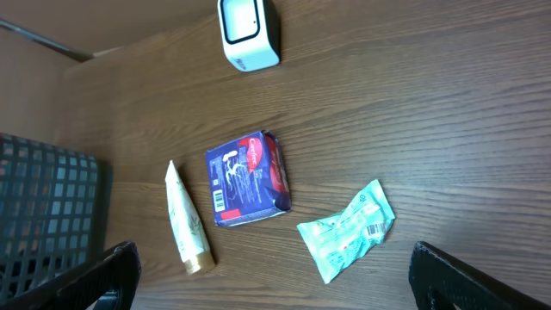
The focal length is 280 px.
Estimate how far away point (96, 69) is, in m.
0.829
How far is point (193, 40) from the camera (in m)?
0.633
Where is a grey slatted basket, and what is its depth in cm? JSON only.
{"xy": [54, 177], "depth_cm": 56.8}
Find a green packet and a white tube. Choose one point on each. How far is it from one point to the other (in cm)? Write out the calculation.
Green packet: pixel (341, 236), depth ≈ 37.3 cm
White tube: pixel (192, 244), depth ≈ 47.7 cm
Difference in the image plane ≈ 23.4 cm
Depth difference = 47.7 - 37.3 = 10.4 cm
Straight-line distance = √(difference in the image plane² + depth difference²) = √(23.4² + 10.4²) = 25.6 cm
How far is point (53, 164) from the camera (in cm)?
56.8
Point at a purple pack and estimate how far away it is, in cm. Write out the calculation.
Pixel: (250, 189)
Edge pixels: (238, 138), (254, 220)
Size in pixels = √((254 - 238)² + (220 - 138)²) = 84 px
Physical size ≈ 13.0 cm
Depth = focal length · physical size / size in pixels = 280 · 13.0 / 84 = 43.3 cm
